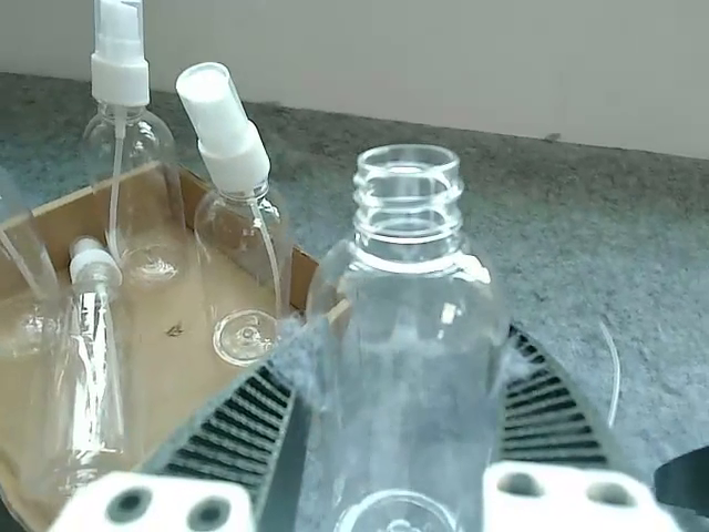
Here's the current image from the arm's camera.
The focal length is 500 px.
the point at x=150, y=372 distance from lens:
24.5 cm
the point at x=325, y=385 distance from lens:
11.5 cm
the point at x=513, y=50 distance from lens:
42.0 cm
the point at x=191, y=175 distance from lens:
29.5 cm
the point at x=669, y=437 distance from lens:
26.4 cm
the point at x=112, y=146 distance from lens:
22.8 cm
